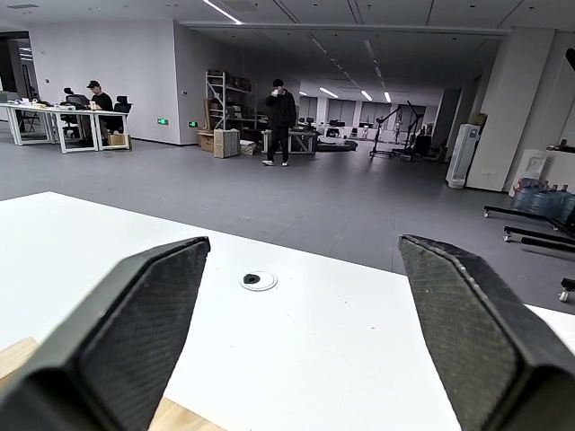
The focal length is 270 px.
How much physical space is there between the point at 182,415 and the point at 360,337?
0.703 ft

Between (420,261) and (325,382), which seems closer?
(420,261)

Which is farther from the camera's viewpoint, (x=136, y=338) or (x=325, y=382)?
(x=325, y=382)

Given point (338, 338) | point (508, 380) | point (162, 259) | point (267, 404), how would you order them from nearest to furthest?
point (508, 380), point (162, 259), point (267, 404), point (338, 338)

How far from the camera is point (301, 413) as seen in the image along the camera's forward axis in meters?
0.252

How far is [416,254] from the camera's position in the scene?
89 mm

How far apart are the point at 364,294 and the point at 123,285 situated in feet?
1.341

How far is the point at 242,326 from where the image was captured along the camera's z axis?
34.7cm

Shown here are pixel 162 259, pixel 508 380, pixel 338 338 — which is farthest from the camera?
pixel 338 338

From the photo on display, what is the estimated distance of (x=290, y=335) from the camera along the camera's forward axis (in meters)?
0.340

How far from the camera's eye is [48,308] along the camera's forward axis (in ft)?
1.141

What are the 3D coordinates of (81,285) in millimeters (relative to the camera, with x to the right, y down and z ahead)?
(-315, 82, 399)

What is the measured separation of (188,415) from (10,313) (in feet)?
0.941

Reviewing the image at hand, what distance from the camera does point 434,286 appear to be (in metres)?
0.078

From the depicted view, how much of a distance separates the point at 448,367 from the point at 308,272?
0.415 meters

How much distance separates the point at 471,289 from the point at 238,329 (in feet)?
1.051

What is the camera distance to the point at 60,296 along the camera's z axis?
0.370m

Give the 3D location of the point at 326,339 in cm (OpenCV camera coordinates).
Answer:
(3.6, 13.8, 33.9)

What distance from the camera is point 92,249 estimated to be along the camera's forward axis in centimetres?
49.4

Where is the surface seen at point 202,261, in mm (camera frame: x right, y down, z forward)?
(-34, 12, 99)

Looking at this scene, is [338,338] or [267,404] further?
[338,338]

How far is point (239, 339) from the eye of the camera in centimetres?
32.6
